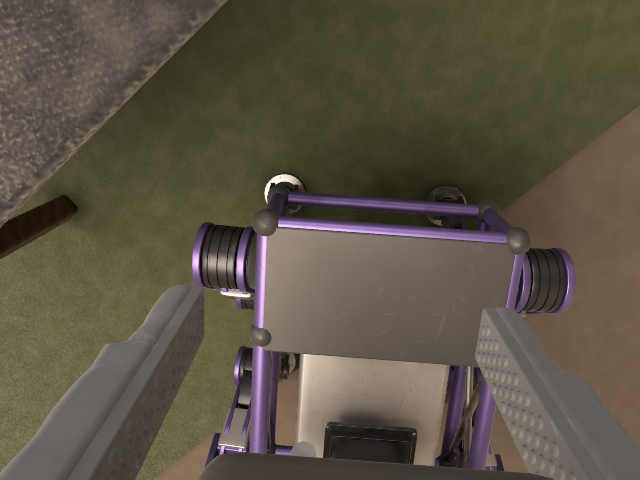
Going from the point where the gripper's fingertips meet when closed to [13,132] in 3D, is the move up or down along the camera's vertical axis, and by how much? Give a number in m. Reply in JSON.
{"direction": "up", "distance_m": 0.121}

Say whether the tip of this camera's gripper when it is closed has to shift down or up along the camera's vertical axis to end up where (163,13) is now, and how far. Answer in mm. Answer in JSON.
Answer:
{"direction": "up", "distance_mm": 214}

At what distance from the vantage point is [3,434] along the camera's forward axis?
4.778 feet

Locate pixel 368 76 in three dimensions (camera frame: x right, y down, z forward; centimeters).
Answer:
(10.0, -33.9, 116.4)

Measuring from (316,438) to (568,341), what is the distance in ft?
2.64

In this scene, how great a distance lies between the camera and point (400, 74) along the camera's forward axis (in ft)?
3.81

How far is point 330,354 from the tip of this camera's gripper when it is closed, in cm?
56.6

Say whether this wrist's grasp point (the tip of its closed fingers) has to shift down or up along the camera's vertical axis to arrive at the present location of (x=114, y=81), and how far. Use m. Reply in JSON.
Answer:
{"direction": "up", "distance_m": 0.162}

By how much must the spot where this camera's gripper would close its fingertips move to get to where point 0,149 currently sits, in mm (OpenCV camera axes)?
(-296, -107, 343)

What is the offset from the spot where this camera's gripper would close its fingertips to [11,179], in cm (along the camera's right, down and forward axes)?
(-29.1, -8.0, 35.1)

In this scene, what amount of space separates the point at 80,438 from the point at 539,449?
8.9cm

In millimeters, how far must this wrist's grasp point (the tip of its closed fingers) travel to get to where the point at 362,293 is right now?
530

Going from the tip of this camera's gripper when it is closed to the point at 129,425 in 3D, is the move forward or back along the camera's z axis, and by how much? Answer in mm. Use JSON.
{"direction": "back", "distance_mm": 63}

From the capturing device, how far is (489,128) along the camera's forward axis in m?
1.19

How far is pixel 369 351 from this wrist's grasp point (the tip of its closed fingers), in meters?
0.56

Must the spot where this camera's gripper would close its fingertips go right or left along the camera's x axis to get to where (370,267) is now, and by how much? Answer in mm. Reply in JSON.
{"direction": "right", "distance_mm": 55}

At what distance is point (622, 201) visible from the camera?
4.038 ft

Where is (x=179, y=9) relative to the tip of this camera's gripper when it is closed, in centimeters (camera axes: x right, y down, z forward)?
(-12.4, -21.7, 30.3)

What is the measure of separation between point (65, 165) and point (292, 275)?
79.2cm

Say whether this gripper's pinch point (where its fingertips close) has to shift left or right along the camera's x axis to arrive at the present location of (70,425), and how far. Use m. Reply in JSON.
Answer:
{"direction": "left", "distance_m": 0.050}
